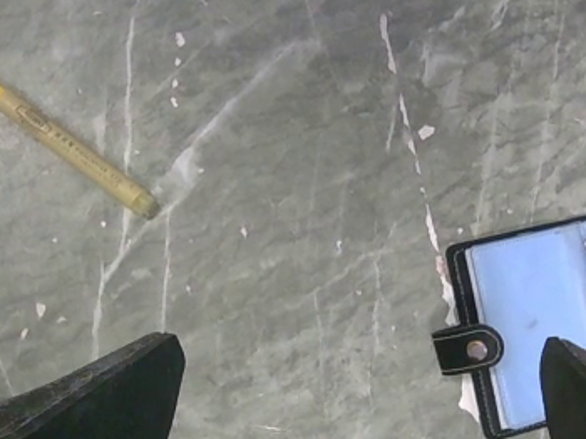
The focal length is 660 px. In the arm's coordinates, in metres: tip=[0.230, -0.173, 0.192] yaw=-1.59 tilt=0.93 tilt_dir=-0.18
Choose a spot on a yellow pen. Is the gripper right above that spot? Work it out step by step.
Yellow pen: at (15, 108)
Where the gripper would land: (318, 325)
Error right in the picture ≈ -0.140 m
Error up in the picture ≈ 0.099 m
Picture right, in the arm's axes = (cos(yaw), sin(yaw)) = (cos(-1.59), sin(-1.59)) = (-0.019, -1.000)
Picture up, in the arm's axes = (-sin(yaw), cos(yaw)) = (1.000, -0.019)
Move = error right × picture right + error up × picture up = -0.140 × (-0.019, -1.000) + 0.099 × (1.000, -0.019) = (0.102, 0.138) m
Target = tip + move = (0.230, -0.173) + (0.102, 0.138) = (0.332, -0.035) m
Length of the move = √(0.102² + 0.138²) = 0.172 m
Lined up (within 0.02 m)? 0.172 ≥ 0.02, so no
